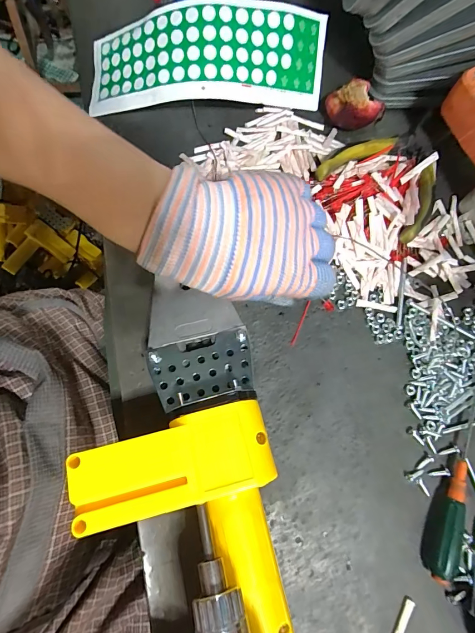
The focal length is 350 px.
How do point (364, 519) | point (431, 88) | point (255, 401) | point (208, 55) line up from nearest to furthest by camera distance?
point (255, 401)
point (364, 519)
point (208, 55)
point (431, 88)

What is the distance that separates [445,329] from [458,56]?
218 mm

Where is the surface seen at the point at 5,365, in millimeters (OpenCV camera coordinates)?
(-202, 43, 302)

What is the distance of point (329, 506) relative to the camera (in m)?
0.24

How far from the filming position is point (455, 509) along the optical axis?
23.1 centimetres

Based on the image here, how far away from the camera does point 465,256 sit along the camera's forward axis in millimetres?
287

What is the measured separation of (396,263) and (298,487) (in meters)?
0.19

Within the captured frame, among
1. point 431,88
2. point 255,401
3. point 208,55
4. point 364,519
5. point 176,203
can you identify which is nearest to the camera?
point 176,203

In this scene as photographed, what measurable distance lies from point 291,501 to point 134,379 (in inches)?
5.51

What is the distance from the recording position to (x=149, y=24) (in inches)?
11.02

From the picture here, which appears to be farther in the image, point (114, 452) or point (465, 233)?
point (465, 233)

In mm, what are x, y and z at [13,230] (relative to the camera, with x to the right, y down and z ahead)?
(-557, -214, 862)

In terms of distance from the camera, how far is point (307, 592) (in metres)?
0.23

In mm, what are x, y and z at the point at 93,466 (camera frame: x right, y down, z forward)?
(-80, 83, 192)

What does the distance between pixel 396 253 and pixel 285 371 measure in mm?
131

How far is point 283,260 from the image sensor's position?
0.643 ft

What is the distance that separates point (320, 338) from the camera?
0.877ft

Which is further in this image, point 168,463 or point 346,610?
point 346,610

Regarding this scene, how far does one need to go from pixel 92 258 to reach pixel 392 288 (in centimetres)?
84.6

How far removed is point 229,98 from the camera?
286mm

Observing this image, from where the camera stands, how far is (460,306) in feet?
0.90

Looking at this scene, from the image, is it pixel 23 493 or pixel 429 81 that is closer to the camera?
pixel 23 493

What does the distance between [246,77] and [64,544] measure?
0.41 meters
